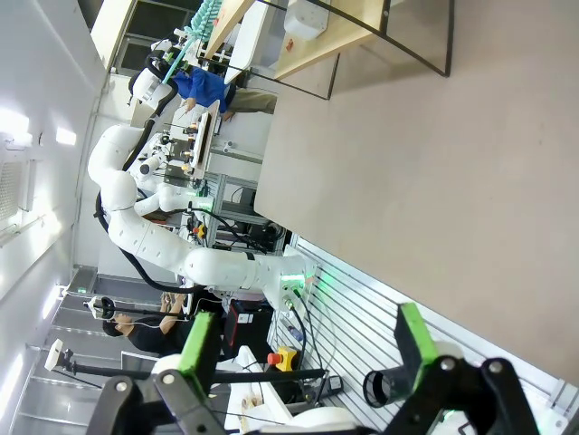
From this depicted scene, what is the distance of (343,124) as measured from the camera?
738 millimetres

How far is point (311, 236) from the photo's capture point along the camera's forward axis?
2.639ft

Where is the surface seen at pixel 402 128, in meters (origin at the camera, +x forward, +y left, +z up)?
(0.560, -0.208, 0.177)

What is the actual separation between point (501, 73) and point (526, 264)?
27.4cm

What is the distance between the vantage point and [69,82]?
3.26 meters

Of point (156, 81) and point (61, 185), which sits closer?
point (156, 81)

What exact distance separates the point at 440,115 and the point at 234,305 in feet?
6.42

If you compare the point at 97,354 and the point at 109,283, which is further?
the point at 109,283

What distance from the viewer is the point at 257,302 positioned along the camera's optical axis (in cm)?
237.8

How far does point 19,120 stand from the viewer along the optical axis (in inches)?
82.53

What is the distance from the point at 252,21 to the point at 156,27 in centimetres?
458.0

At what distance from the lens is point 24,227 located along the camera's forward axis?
270.8 cm

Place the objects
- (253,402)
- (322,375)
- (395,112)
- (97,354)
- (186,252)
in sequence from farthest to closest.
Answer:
(97,354) → (253,402) → (186,252) → (322,375) → (395,112)

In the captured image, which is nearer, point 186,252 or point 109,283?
point 186,252

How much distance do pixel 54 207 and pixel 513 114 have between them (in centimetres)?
499.9

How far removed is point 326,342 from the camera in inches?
35.82

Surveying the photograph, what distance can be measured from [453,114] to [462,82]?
0.187 ft

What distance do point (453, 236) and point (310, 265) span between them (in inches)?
25.06

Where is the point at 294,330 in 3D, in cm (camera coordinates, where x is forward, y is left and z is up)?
(105.8, -1.6, -35.8)

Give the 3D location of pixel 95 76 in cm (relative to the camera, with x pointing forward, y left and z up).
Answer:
(438.7, 327.8, 248.3)

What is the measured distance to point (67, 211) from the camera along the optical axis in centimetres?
448.0

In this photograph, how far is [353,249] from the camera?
2.129ft

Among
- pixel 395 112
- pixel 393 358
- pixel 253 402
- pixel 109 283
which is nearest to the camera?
pixel 395 112
